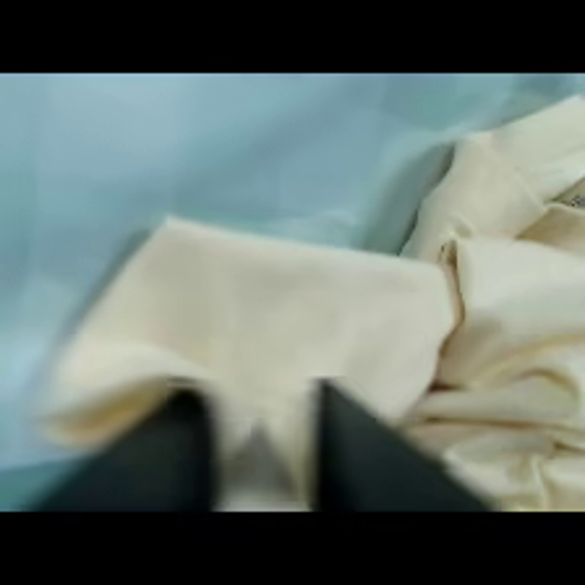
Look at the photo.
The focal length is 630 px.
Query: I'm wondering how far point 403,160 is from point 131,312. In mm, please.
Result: 124
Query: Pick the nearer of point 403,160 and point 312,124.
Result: point 312,124
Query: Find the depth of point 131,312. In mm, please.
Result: 170
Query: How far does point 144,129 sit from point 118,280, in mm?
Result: 41
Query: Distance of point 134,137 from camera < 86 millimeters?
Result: no
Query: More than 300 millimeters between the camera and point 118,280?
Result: no
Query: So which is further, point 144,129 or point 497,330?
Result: point 497,330
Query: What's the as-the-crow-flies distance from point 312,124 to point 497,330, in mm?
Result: 89
